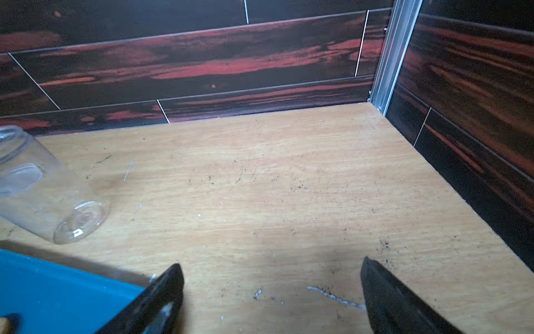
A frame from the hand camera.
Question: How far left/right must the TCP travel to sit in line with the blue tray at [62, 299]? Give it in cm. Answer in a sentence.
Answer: Measured sideways from the fingers, the position of the blue tray at [62, 299] is 20.0 cm to the left.

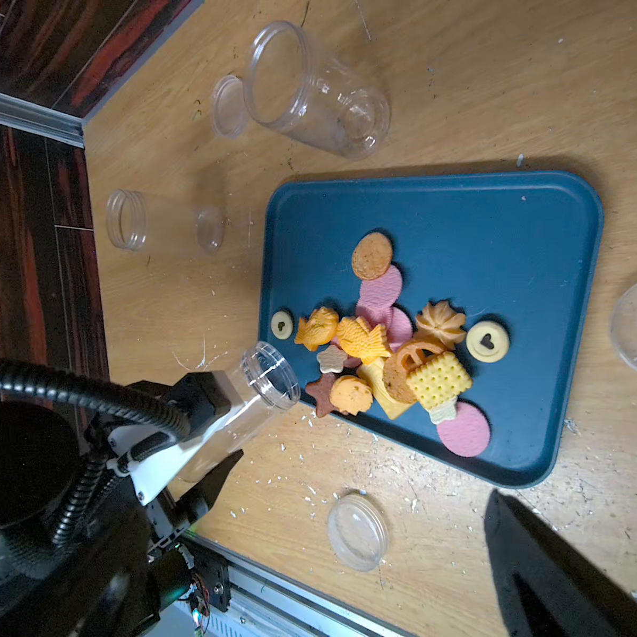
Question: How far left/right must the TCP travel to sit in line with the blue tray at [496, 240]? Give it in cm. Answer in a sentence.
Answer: Measured sideways from the fingers, the position of the blue tray at [496, 240] is 13.8 cm to the right.

